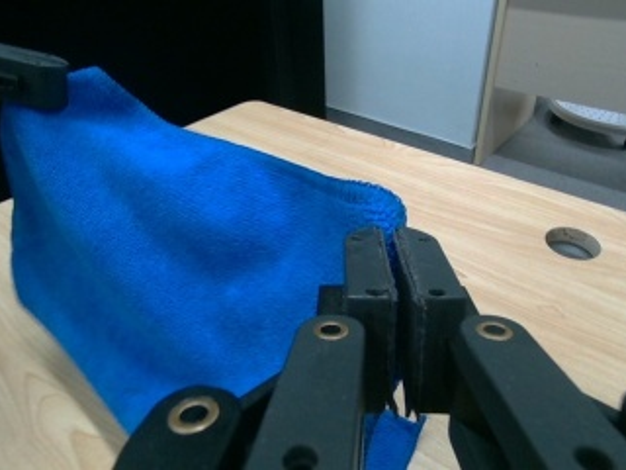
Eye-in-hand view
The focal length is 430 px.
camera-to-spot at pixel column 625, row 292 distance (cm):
33
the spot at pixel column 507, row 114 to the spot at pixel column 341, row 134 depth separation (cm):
104
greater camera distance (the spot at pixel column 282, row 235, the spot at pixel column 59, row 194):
spot at pixel column 59, row 194
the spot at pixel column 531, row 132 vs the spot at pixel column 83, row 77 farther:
spot at pixel column 531, row 132
